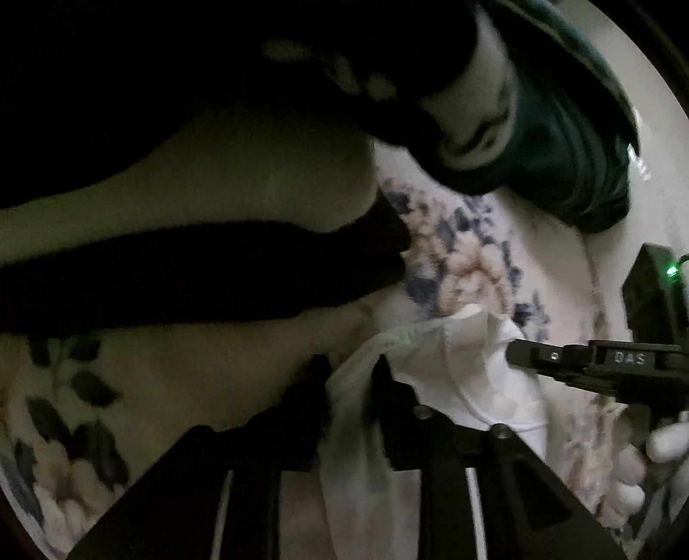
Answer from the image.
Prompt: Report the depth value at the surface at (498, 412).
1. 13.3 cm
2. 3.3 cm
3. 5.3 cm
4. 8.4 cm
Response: 1.

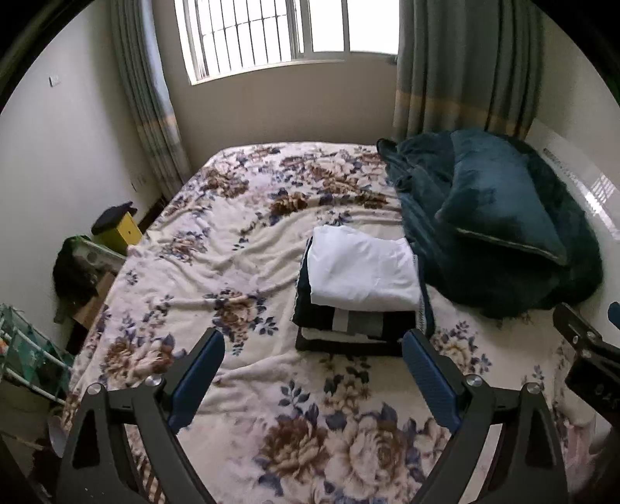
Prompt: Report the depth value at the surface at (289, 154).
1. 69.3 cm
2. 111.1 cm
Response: 2.

